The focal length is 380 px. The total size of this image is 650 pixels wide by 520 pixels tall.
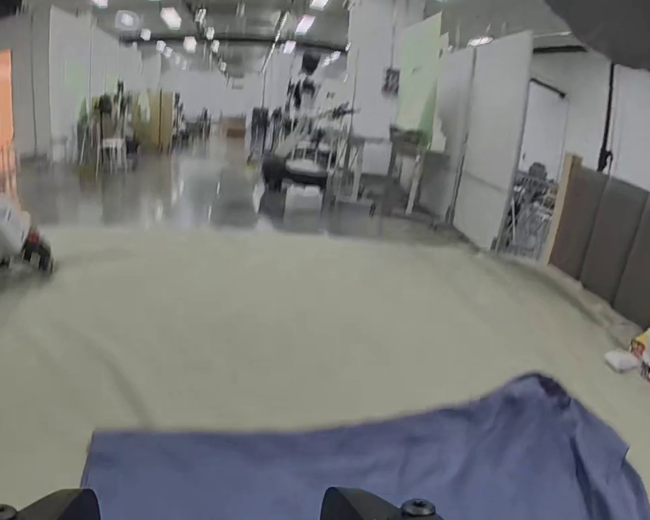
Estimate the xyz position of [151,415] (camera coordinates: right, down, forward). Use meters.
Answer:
(-0.180, 0.165, 0.350)

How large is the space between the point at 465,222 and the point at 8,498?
11.763 ft

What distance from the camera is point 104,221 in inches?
108.85

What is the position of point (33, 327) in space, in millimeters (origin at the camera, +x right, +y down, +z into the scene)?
(-432, 90, 448)

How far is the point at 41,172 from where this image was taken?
462.0cm

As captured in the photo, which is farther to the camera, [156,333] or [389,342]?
[389,342]

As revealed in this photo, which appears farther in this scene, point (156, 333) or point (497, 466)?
point (156, 333)

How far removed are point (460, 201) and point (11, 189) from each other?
521.2cm

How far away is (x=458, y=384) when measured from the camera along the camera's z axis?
52.4cm

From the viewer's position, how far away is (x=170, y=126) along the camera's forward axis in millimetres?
6105

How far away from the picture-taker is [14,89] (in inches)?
182.51

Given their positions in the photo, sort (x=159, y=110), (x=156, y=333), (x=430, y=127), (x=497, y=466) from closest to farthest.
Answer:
(x=497, y=466), (x=156, y=333), (x=430, y=127), (x=159, y=110)

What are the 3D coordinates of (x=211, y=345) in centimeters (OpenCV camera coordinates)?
(-15.4, 11.8, 50.0)

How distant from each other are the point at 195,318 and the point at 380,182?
15.773 feet

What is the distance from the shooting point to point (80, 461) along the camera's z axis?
0.882 feet

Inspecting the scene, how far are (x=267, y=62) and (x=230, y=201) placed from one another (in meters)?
4.19

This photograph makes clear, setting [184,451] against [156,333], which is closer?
[184,451]

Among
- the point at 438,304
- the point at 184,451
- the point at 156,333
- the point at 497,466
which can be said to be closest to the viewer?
the point at 184,451

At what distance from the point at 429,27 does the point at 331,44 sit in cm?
350.3

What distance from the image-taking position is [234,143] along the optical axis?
643.5 centimetres

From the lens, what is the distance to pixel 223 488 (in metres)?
0.29

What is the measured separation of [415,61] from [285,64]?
11.035ft

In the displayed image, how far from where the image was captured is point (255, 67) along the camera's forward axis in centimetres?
655.2
